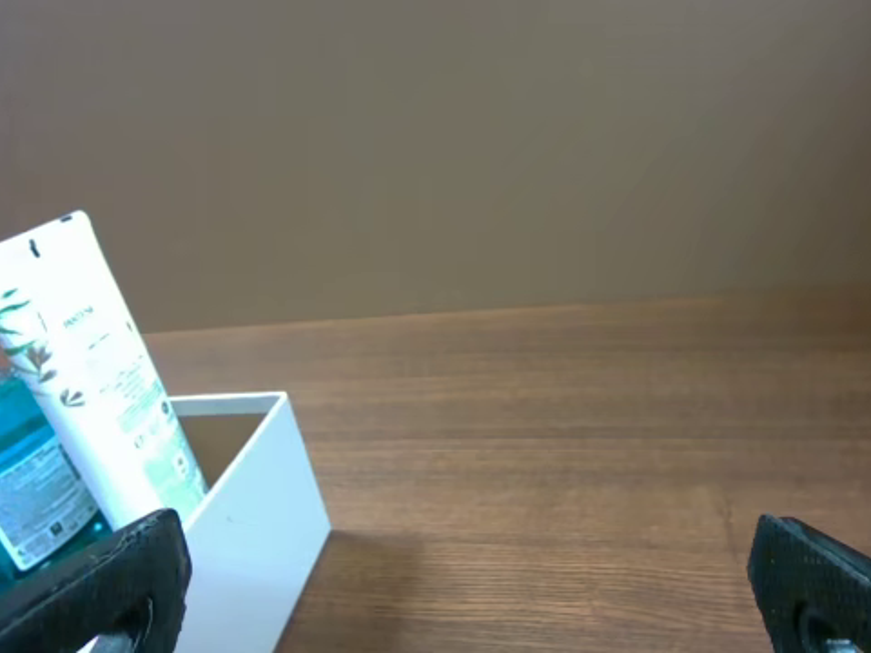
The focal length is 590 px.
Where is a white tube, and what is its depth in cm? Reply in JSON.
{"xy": [40, 282], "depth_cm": 25.2}
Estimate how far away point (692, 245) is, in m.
0.576
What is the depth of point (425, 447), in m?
0.433
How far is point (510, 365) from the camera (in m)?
0.525
